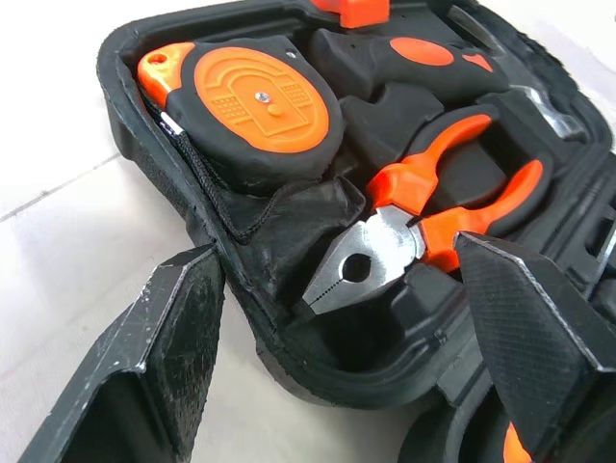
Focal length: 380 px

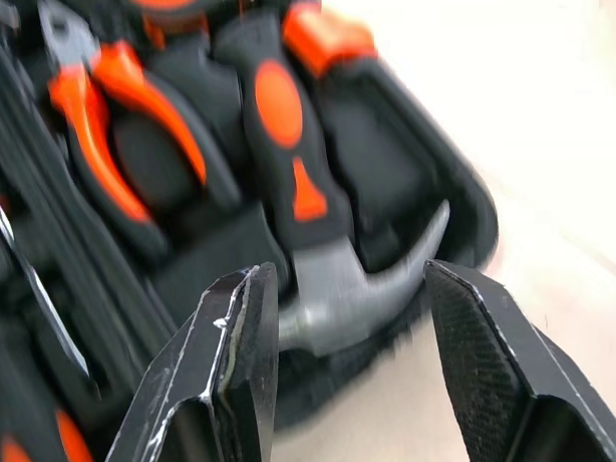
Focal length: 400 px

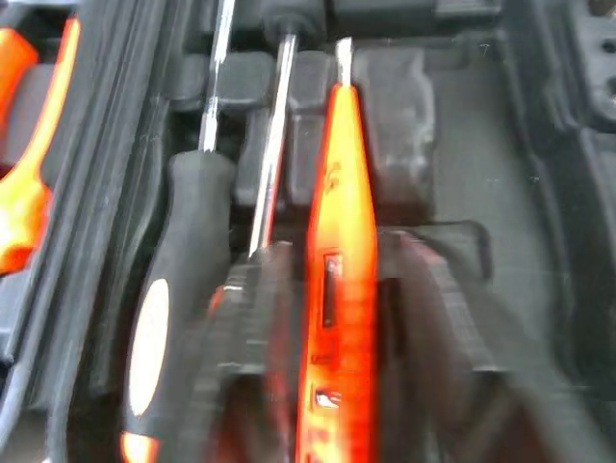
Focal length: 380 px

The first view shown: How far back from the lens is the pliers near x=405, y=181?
137 millimeters.
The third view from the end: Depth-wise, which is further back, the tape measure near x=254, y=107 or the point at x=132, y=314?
The tape measure near x=254, y=107.
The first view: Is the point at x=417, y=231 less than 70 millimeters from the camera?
No.
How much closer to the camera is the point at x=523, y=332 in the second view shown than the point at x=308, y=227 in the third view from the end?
55 millimeters.
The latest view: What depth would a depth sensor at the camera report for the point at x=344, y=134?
104 millimeters.
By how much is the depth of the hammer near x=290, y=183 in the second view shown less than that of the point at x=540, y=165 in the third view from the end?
25 millimeters.
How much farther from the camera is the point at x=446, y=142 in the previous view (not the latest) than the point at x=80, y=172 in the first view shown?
25 millimeters.
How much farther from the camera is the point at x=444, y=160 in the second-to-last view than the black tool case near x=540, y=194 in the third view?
46 millimeters.
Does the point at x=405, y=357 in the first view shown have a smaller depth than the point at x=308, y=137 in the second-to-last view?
Yes.
